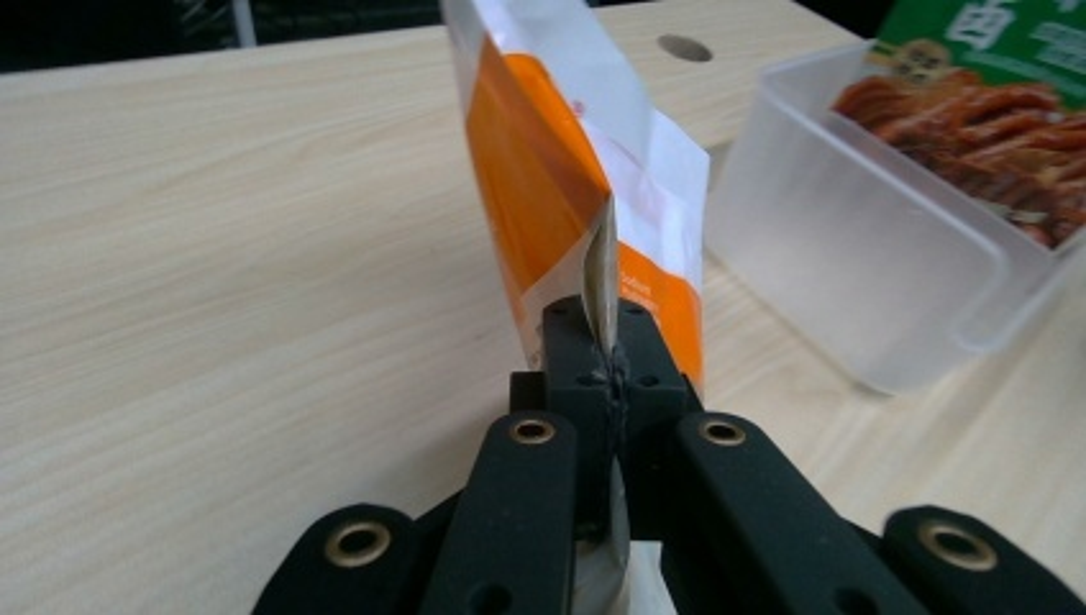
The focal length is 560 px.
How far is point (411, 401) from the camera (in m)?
0.210
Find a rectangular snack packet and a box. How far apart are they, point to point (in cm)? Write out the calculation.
Rectangular snack packet: pixel (598, 229), depth ≈ 9.9 cm
Box: pixel (902, 275), depth ≈ 21.5 cm
Offset across the image ≈ 13.0 cm
Depth offset = 21.5 - 9.9 = 11.6 cm
Total distance = sqrt(offset across the image^2 + depth offset^2) = sqrt(13.0^2 + 11.6^2) = 17.4 cm
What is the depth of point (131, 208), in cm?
24.3
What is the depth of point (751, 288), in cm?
28.1
